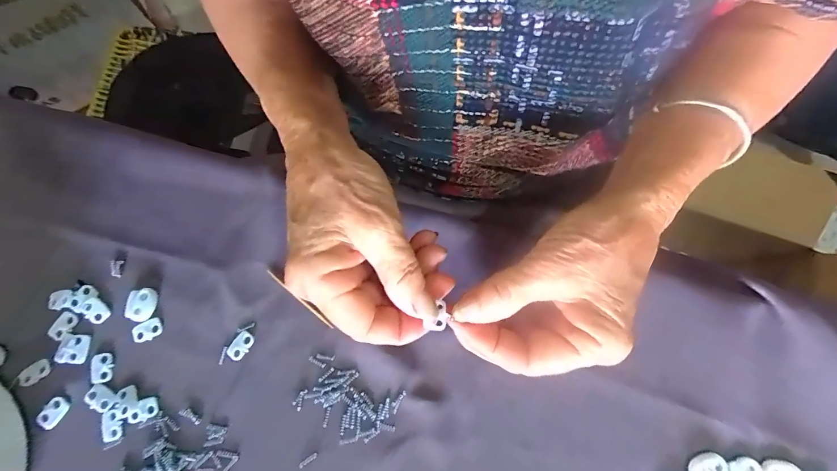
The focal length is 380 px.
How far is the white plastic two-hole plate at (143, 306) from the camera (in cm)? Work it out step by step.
Edges: (125, 304), (157, 304)
Actual size ≈ 2.1 cm
Apparent size = 157 − 125 = 32 px
Distance = focal length × actual size ÷ apparent size = 380 × 2.1 ÷ 32 = 24.9 cm
